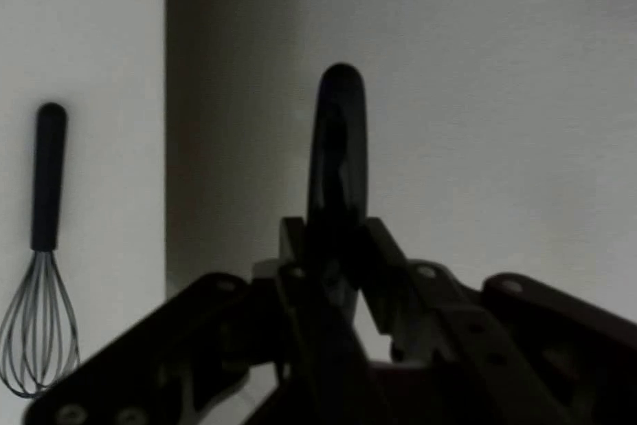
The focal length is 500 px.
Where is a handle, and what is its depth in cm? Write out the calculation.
Location: (53, 114)
Edge pixels: (42, 251), (53, 102)
Size in the image = √((53 - 42)² + (251 - 102)²) = 149 px
Real size ≈ 13.0 cm
Distance from the camera = focal length × real size / size in the image = 500 × 13.0 / 149 = 43.6 cm
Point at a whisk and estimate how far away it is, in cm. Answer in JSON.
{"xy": [38, 339], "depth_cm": 47.2}
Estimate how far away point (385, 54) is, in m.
0.523
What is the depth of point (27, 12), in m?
0.393
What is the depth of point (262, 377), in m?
0.739
